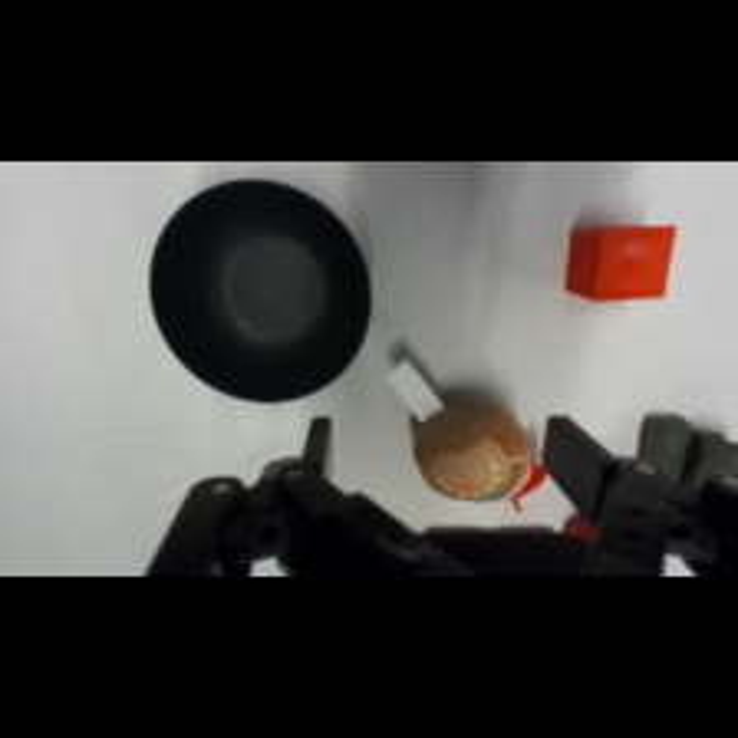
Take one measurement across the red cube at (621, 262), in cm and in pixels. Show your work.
True size: about 5.3 cm
Edge pixels: (621, 228), (621, 298)
Apparent size = 298 - 228 = 70 px
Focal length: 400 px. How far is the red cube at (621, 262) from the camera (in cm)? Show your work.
Depth = focal length * true size / apparent size = 400 * 5.3 / 70 = 30.3 cm
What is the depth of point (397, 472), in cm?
43.2
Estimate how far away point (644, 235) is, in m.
0.305
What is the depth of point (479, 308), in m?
0.374
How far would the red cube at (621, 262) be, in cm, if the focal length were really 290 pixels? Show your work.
Depth = focal length * true size / apparent size = 290 * 5.3 / 70 = 22.0 cm
